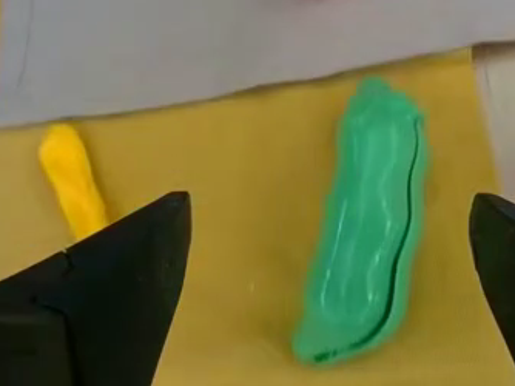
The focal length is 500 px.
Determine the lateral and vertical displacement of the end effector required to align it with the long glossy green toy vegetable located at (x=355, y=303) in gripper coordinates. 0.9 centimeters to the right and 3.9 centimeters down.
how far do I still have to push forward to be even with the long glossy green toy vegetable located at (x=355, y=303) 2.0 centimeters.
